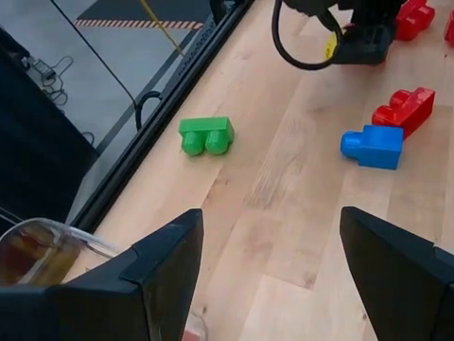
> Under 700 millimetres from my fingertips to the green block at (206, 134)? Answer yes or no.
Yes
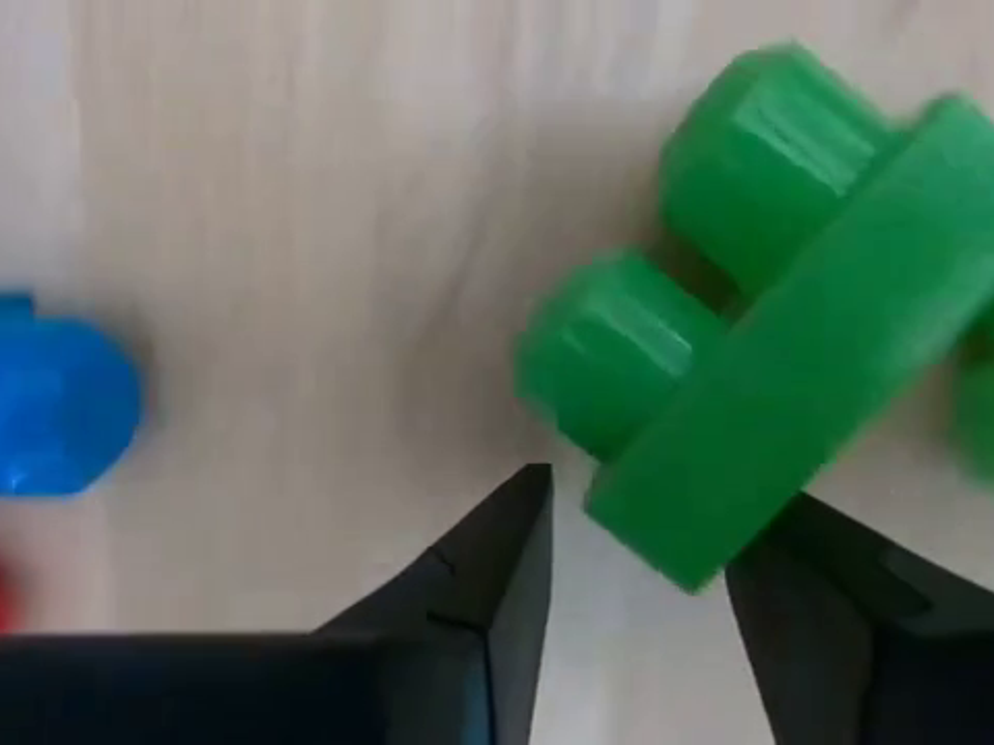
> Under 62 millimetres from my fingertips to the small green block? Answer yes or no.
Yes
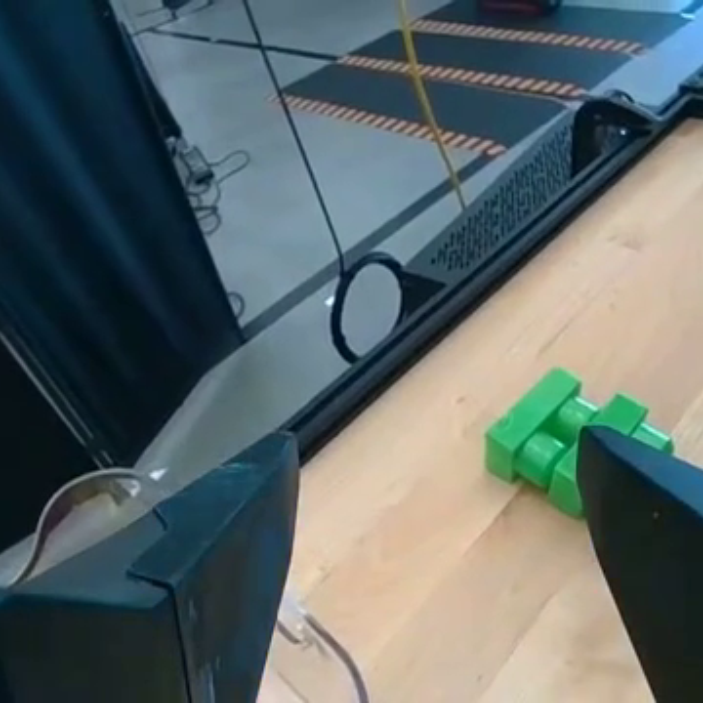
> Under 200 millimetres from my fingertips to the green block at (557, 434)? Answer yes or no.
No
